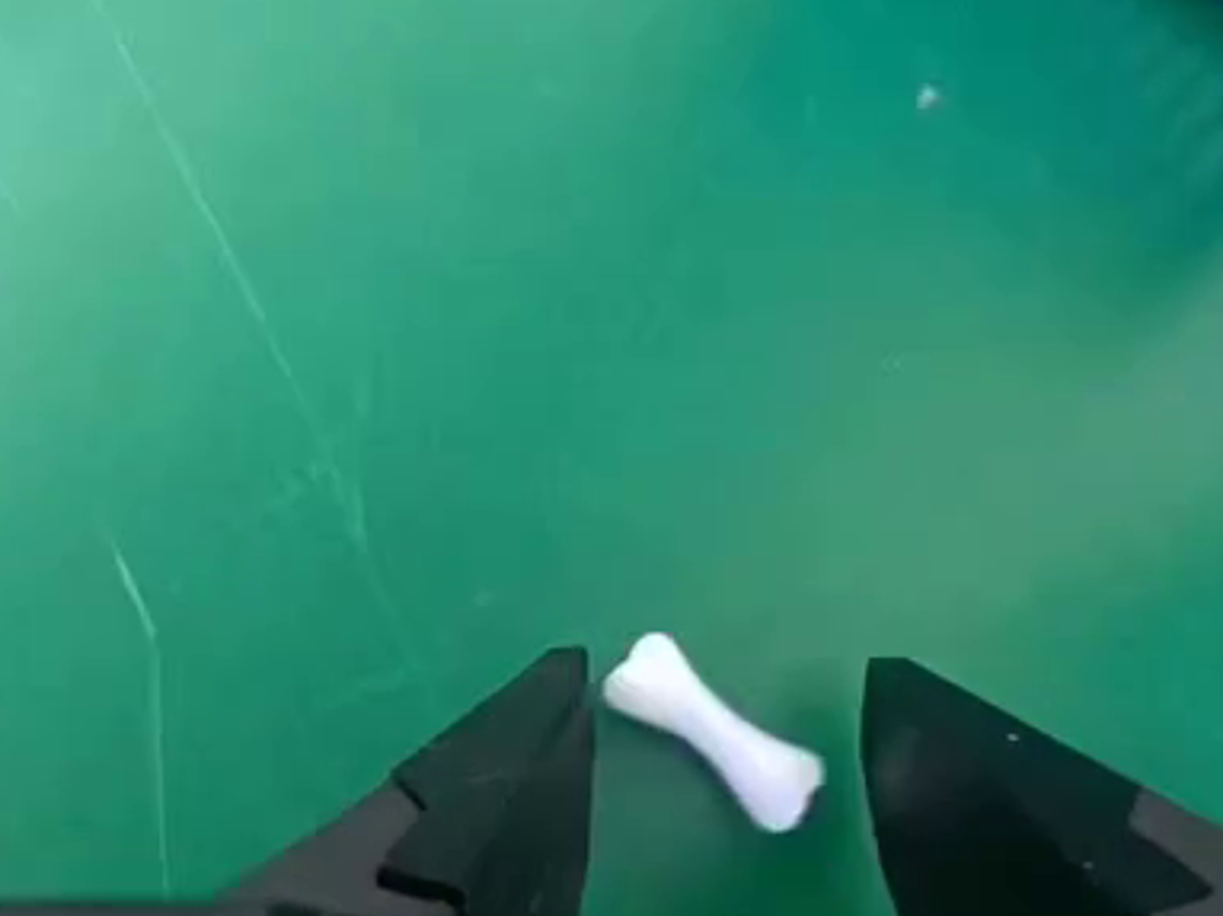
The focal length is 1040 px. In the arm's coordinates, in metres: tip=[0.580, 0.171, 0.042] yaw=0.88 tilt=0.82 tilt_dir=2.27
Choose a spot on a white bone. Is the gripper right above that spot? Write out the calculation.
White bone: at (656, 690)
Where the gripper would land: (712, 719)
Offset right in the image ≈ -0.006 m
Offset up in the image ≈ 0.003 m
Image right, in the arm's axes = (cos(yaw), sin(yaw)) = (cos(0.88), sin(0.88)) = (0.637, 0.771)
Image up, in the arm's axes = (-sin(yaw), cos(yaw)) = (-0.771, 0.637)
Move = offset right * image right + offset up * image up = -0.006 * (0.637, 0.771) + 0.003 * (-0.771, 0.637) = (-0.006, -0.003) m
Goal = tip + move = (0.580, 0.171) + (-0.006, -0.003) = (0.574, 0.168) m
Distance to move = sqrt((-0.006)^2 + (-0.003)^2) = 0.007 m
Lined up (within 0.02 m)? 0.007 < 0.02, so yes
